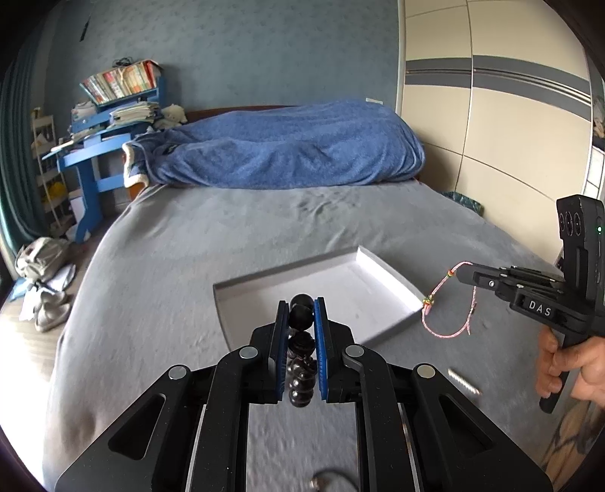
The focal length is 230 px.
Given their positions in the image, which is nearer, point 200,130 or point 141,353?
point 141,353

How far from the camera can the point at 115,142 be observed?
0.88m

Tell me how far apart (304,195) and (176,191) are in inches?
20.13

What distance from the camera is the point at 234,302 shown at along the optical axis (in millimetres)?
363

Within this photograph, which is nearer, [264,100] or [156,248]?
[156,248]

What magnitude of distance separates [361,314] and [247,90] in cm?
168.5

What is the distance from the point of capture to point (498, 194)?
1012 millimetres

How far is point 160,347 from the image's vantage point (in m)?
0.27

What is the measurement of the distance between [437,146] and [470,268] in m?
1.72

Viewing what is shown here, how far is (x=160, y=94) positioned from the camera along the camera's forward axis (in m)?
1.07

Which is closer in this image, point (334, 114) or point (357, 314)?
point (357, 314)

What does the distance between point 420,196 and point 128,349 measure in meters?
1.06

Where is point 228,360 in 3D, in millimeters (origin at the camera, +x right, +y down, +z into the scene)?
(-25, 37, 70)

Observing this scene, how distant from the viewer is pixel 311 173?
0.94m

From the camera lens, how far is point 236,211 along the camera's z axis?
2.210 ft

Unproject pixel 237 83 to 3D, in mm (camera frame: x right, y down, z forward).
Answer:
(-466, -1194, 1310)

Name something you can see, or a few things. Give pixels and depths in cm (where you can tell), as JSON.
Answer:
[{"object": "pink cord bracelet", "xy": [450, 303]}, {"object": "cluttered blue desk", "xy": [95, 151]}, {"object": "grey bedspread", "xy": [159, 288], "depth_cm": 37.5}]

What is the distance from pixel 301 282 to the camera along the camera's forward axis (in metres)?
0.41
